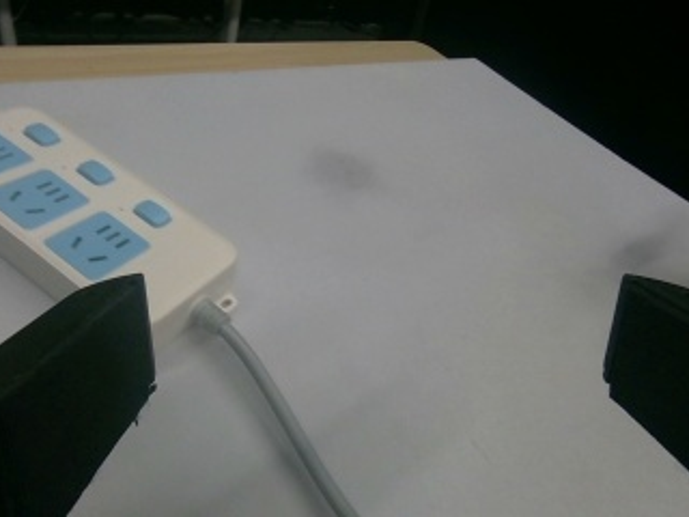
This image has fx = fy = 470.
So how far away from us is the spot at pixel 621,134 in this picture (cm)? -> 96.6
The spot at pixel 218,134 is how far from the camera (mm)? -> 356
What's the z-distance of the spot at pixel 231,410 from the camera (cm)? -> 21.2
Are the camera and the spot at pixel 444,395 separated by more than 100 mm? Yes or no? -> yes
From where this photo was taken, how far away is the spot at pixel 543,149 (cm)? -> 51.6
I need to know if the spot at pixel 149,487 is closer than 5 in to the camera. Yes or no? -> no
